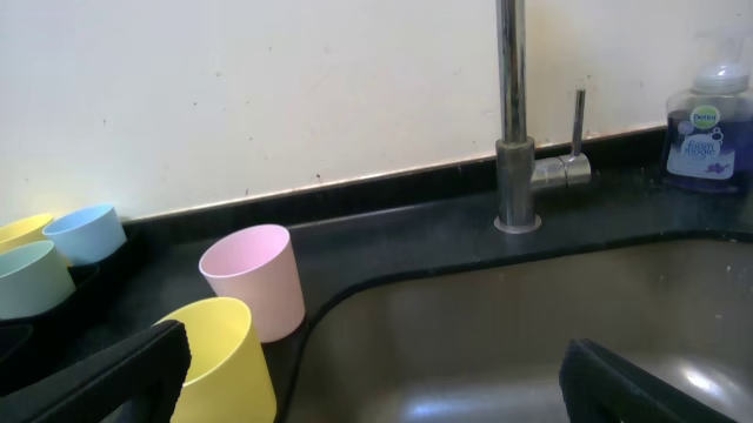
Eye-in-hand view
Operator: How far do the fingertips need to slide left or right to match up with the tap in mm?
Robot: 127 millimetres right.
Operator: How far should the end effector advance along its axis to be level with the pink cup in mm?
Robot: 166 millimetres.
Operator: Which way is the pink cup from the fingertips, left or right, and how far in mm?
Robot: 98 millimetres left.
